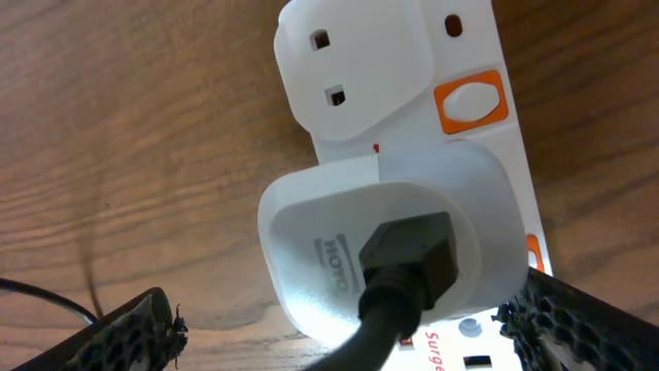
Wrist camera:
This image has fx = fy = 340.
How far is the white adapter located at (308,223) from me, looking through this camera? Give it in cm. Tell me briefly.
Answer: It's roughly 8.5 centimeters from the lens.
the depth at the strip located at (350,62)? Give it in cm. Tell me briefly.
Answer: 10.5 centimeters or so.
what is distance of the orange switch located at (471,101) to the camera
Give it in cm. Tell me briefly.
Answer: 10.2 centimeters.
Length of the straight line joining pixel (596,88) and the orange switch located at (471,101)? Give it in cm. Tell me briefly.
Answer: Close to 5.0 centimeters.
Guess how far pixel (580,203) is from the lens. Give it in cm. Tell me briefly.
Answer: Estimated at 12.0 centimeters.
